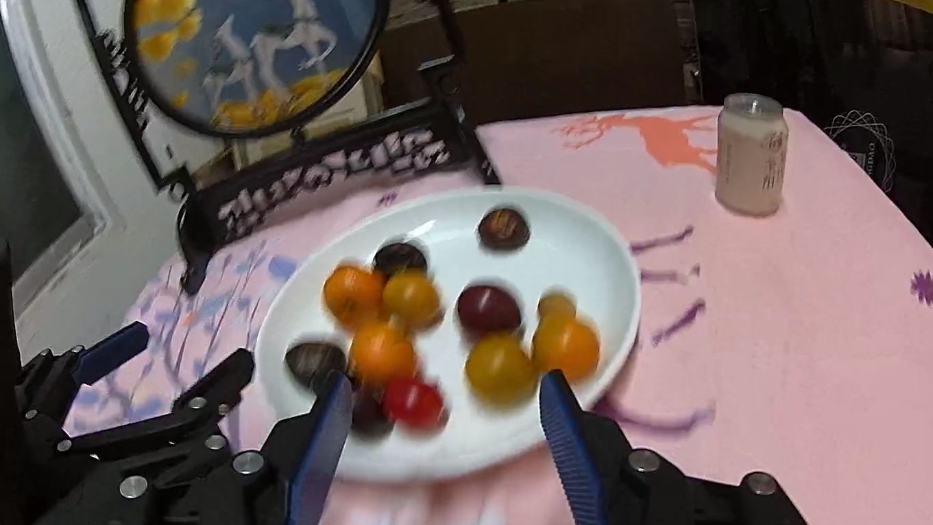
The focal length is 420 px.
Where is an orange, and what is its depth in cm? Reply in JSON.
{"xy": [380, 353], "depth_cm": 22.9}
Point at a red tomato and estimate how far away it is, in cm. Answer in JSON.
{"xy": [410, 402], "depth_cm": 20.8}
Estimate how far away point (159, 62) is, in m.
0.344
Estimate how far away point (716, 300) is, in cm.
23.5
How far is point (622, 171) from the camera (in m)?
0.391
